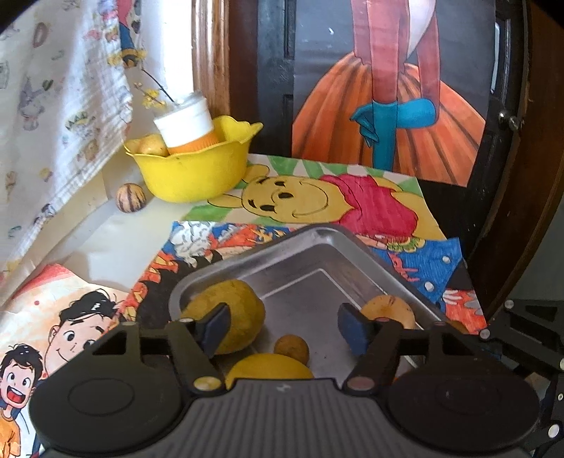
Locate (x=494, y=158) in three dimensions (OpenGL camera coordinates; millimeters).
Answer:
(697, 286, -620)

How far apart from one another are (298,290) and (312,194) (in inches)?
8.43

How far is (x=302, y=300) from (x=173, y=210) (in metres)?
0.249

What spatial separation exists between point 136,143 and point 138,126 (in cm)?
4.0

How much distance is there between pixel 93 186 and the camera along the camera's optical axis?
0.313 metres

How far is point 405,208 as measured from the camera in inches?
15.68

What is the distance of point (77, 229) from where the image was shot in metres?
0.292

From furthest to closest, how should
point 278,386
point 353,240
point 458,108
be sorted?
1. point 458,108
2. point 353,240
3. point 278,386

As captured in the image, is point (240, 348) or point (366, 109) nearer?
point (240, 348)

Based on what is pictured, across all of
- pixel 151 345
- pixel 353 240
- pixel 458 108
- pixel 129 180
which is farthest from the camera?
pixel 458 108

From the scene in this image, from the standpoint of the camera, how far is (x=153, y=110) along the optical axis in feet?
1.041

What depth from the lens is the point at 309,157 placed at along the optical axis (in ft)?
2.396

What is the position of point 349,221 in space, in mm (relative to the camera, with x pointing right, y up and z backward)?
(92, 33, -358)

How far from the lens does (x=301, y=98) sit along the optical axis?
2.047ft

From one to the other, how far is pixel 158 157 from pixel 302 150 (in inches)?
19.82

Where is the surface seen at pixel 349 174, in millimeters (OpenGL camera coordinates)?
(122, 131, -467)

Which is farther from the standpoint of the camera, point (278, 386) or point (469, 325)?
point (469, 325)

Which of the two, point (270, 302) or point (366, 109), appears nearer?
point (270, 302)

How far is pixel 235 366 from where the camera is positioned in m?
0.148

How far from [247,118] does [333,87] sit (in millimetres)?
245

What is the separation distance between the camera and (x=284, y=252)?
28.1 cm

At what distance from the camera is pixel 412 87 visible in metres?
0.555

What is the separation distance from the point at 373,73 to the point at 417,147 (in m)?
0.253
